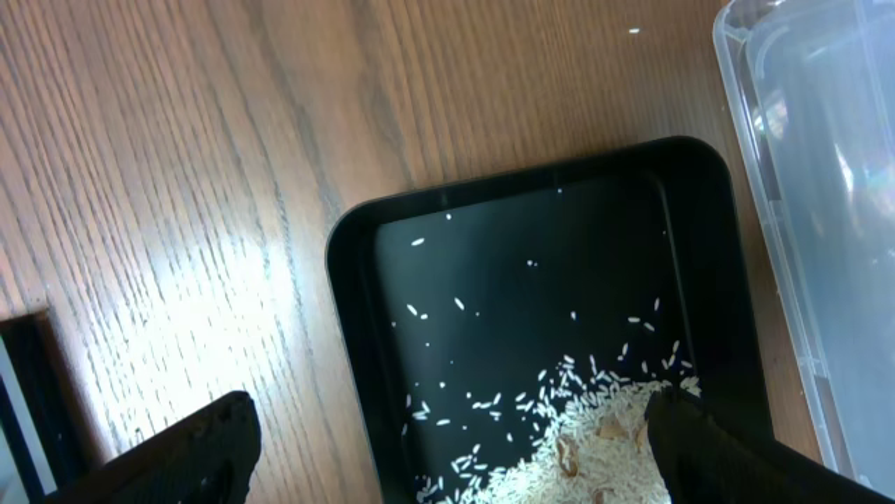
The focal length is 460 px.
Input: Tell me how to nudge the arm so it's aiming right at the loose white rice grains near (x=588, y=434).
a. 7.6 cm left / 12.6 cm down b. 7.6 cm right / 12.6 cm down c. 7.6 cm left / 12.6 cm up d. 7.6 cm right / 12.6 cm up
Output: b.
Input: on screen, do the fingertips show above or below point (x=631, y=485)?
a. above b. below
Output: a.
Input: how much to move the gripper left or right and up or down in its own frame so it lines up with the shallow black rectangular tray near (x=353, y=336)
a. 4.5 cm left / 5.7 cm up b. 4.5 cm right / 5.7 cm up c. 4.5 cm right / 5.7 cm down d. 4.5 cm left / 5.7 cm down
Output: d.
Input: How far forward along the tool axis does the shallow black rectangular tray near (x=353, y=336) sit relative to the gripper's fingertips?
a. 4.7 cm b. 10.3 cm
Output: b.
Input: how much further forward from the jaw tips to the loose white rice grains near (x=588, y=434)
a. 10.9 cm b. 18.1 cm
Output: a.
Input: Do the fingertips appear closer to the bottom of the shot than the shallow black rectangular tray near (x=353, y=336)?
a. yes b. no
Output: a.
